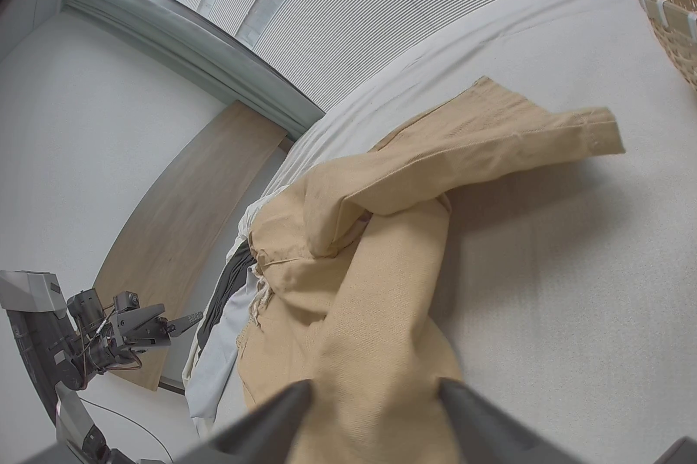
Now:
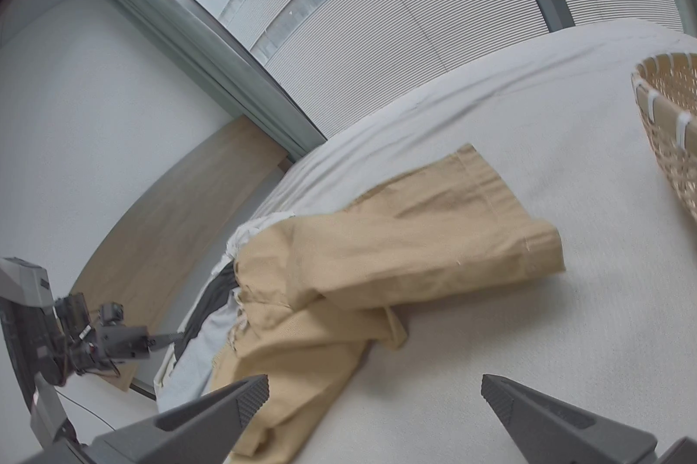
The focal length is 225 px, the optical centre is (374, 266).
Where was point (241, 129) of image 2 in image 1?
[237, 115]
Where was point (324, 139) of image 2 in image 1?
[322, 113]
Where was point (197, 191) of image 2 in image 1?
[201, 182]
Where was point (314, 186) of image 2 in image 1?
[321, 154]
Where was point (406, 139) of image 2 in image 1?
[413, 88]
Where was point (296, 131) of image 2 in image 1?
[293, 108]
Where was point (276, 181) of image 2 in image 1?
[280, 161]
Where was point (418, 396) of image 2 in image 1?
[482, 330]
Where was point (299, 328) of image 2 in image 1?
moved
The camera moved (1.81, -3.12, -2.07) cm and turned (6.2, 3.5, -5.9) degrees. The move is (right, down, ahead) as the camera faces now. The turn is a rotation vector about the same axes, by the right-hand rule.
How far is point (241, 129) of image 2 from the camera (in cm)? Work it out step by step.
Match in image 1: (237, 115)
Lens distortion: too large to triangulate
Estimated depth ≈ 108.5 cm
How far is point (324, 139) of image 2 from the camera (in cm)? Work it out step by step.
Match in image 1: (322, 113)
Lens distortion: too large to triangulate
Estimated depth ≈ 121.8 cm
